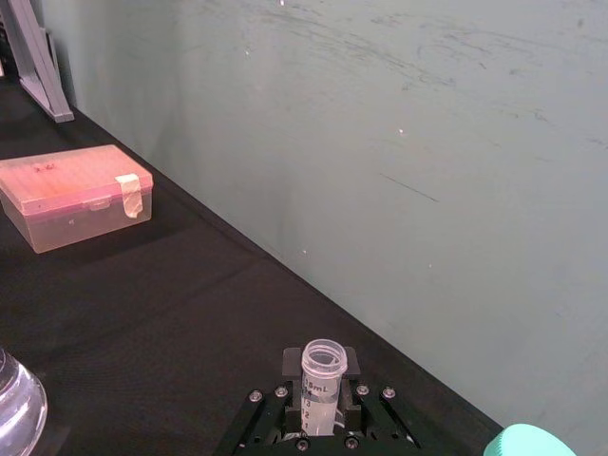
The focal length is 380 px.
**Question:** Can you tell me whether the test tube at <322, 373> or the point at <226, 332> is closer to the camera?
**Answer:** test tube at <322, 373>

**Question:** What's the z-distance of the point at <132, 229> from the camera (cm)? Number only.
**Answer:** 39

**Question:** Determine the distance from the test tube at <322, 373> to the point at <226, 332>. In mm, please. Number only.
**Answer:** 199

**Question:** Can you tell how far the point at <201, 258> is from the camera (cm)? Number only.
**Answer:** 39

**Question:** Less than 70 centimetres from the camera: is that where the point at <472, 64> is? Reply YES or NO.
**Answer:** YES

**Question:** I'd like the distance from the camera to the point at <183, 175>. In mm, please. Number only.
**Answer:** 1121

